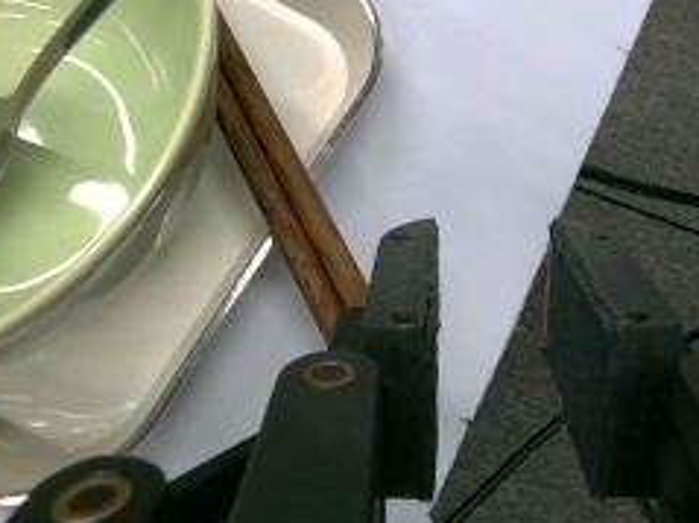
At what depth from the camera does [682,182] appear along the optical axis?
847 millimetres

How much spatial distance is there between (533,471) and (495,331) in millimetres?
666

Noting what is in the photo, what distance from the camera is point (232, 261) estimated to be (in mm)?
168

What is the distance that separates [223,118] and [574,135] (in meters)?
0.099

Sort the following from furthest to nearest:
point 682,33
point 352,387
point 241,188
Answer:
point 682,33
point 241,188
point 352,387

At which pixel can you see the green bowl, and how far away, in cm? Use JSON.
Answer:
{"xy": [59, 203], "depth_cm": 16.1}

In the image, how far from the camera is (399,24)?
188 mm

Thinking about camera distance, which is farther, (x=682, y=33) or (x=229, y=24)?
(x=682, y=33)

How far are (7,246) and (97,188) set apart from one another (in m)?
0.023

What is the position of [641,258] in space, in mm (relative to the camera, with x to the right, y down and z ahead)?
(399, -3, 821)

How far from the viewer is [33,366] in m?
0.160

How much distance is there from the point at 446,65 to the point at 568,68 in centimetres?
3.9

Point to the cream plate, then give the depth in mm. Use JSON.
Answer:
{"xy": [302, 21], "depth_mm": 185}

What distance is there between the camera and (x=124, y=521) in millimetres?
57

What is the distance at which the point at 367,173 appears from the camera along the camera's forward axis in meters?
0.176

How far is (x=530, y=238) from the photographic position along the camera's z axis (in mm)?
172

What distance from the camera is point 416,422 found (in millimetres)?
76

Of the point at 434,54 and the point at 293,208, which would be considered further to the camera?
the point at 434,54

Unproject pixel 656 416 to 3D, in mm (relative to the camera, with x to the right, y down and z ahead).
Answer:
(36, 18, 71)
